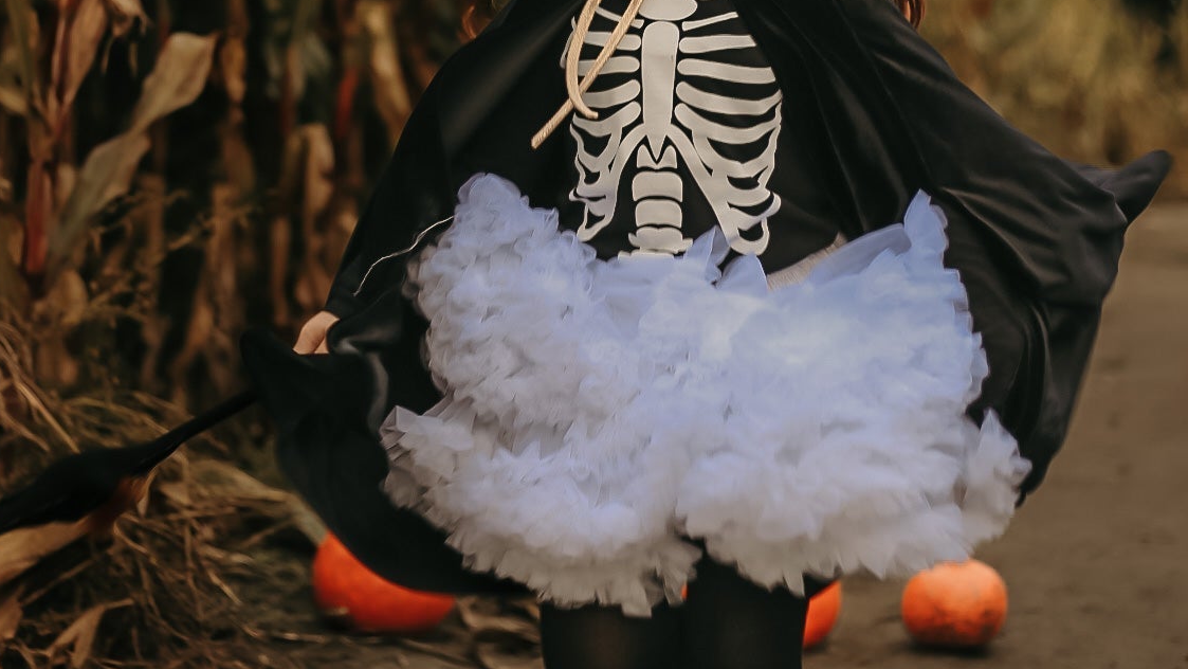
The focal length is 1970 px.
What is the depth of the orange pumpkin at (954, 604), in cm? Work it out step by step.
Edges: (901, 604), (1007, 604)
Physical size ≈ 19.1 cm
Size in pixels = 1007 - 901 = 106 px
Distance from the camera = focal length * physical size / size in pixels = 1970 * 19.1 / 106 = 355.0 cm
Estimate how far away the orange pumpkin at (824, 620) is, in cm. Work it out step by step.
Edges: (830, 584), (814, 649)
Physical size ≈ 11.8 cm
Size in pixels = sqrt((830 - 814)^2 + (649 - 584)^2) = 67 px
Distance from the camera = focal length * physical size / size in pixels = 1970 * 11.8 / 67 = 347.0 cm
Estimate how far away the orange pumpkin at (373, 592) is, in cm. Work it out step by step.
Edges: (313, 558), (440, 622)
Physical size ≈ 25.1 cm
Size in pixels = sqrt((440 - 313)^2 + (622 - 558)^2) = 142 px
Distance from the camera = focal length * physical size / size in pixels = 1970 * 25.1 / 142 = 348.2 cm
